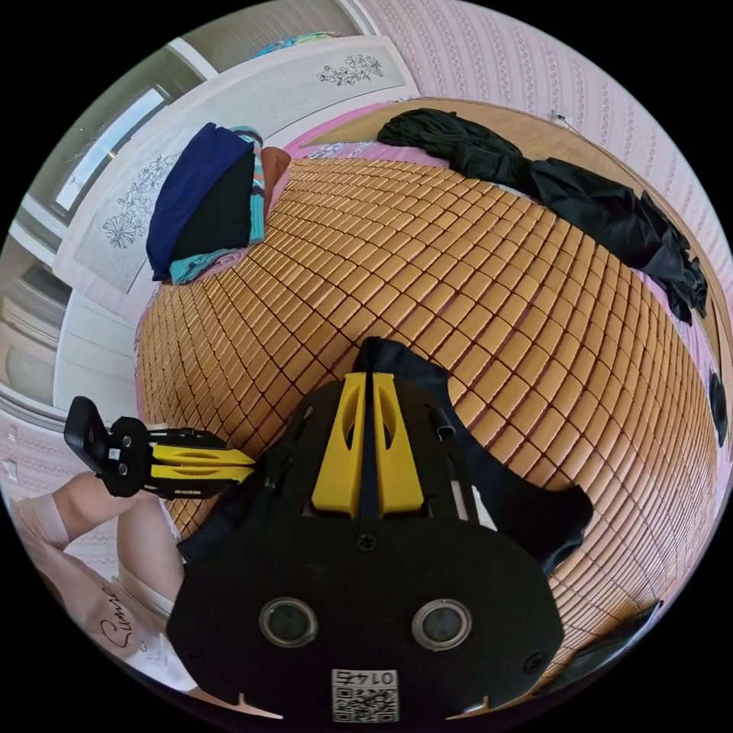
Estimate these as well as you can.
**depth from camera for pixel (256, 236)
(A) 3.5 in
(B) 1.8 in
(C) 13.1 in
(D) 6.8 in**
C

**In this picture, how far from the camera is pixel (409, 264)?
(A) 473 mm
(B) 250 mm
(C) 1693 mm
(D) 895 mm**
B

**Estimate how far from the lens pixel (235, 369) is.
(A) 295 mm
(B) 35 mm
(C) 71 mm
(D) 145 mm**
A

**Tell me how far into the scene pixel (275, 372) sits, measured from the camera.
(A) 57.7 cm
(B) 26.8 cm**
B

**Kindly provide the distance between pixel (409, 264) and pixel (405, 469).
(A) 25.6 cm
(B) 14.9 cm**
A

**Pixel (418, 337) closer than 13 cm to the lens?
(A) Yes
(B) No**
B

